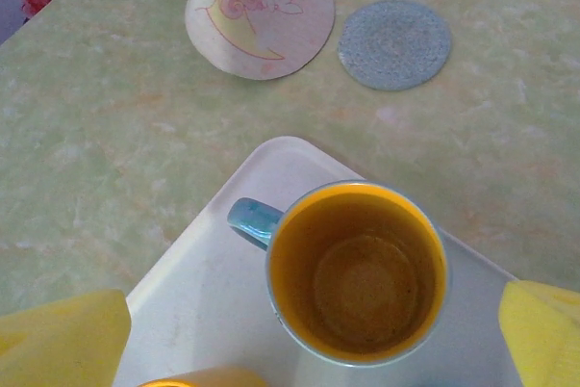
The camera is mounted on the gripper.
The end-effector-frame vertical offset from the gripper line to the blue-grey coaster located at (394, 45) comes out to 1.8 cm up.
Measured along the approach axis, the fingertips are short of the yellow cup located at (358, 270) by 14.4 cm.
The horizontal and vertical correction to target the white tray located at (202, 314) is 8.2 cm to the left and 15.9 cm down.
Along the gripper's pointing direction, the white tray located at (202, 314) lies ahead of the fingertips by 14.1 cm.
Centering the tool tip on the yellow cup located at (358, 270) calls for a sideways translation of 3.6 cm to the right.
